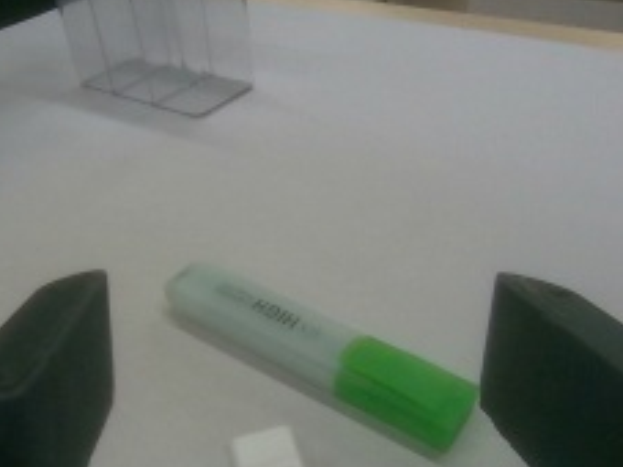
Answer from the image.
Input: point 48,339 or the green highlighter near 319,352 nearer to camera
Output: point 48,339
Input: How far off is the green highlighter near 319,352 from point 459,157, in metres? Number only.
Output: 0.167
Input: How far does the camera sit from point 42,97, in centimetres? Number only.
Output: 41.5
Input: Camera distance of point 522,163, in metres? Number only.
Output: 0.320
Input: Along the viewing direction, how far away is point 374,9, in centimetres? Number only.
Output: 58.5
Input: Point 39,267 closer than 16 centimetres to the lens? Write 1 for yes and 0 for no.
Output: 0
